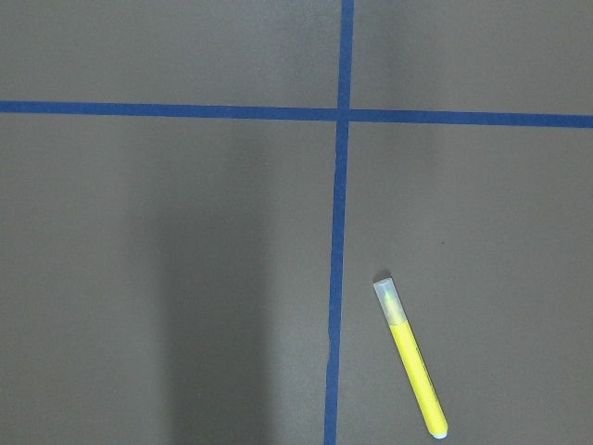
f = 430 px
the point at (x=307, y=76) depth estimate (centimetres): 35.2
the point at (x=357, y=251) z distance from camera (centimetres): 35.4
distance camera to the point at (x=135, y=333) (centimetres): 36.3
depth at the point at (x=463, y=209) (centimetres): 34.9
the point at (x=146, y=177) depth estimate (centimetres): 36.0
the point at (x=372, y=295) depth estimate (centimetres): 35.4
